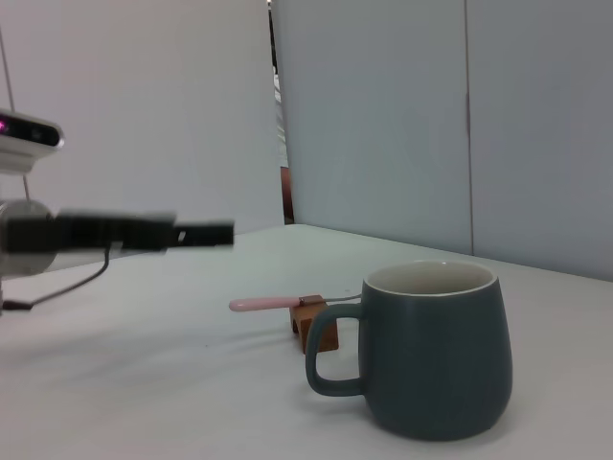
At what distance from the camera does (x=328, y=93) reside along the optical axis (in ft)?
2.991

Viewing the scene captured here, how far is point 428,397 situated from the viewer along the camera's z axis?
0.322 m

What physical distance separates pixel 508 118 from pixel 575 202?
12.1 cm

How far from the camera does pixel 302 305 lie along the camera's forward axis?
49.6 centimetres

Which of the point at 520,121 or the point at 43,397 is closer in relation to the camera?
the point at 43,397

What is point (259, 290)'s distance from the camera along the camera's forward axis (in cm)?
65.6

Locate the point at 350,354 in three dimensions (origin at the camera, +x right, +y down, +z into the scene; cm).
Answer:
(2.9, 9.7, 46.0)

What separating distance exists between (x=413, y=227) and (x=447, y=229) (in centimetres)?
6.3

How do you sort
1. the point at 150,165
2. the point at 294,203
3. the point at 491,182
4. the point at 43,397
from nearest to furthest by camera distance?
1. the point at 43,397
2. the point at 491,182
3. the point at 150,165
4. the point at 294,203

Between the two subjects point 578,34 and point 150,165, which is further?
point 150,165

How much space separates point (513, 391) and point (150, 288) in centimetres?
45.4

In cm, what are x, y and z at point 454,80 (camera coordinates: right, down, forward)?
(17.2, -18.3, 70.9)

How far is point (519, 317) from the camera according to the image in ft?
1.691

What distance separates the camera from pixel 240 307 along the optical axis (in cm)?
48.0

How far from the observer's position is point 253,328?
0.536 m

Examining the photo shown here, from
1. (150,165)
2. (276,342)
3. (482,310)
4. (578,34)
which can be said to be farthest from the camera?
(150,165)

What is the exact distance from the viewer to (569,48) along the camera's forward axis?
0.589 m

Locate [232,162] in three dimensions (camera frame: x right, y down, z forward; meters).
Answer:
(-0.134, -0.115, 0.965)

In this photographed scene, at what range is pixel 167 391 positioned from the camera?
0.419m

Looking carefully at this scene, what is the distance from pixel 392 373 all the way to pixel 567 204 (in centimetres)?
38.3

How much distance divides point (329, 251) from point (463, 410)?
506 millimetres

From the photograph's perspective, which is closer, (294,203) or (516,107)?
(516,107)

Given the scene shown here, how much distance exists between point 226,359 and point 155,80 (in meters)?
0.549
